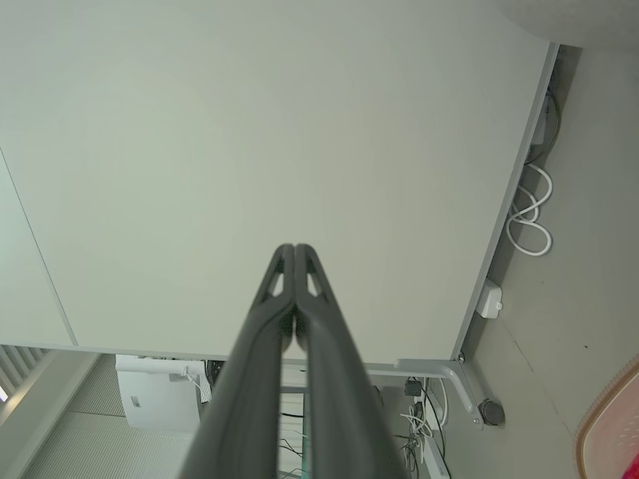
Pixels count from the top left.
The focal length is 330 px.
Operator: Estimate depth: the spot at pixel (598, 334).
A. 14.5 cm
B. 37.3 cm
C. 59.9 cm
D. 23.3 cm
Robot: C.
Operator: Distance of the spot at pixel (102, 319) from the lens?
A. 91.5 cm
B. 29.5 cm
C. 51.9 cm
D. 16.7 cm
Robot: A.
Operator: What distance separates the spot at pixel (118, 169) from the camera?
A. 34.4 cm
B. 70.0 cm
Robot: B.
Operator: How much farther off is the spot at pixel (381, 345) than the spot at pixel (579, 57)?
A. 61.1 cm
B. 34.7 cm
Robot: B.
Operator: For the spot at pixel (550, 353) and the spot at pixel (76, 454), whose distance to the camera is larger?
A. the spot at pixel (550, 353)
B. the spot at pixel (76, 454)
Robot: B.
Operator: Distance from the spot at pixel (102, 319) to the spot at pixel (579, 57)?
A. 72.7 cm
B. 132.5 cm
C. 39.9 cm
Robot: B.
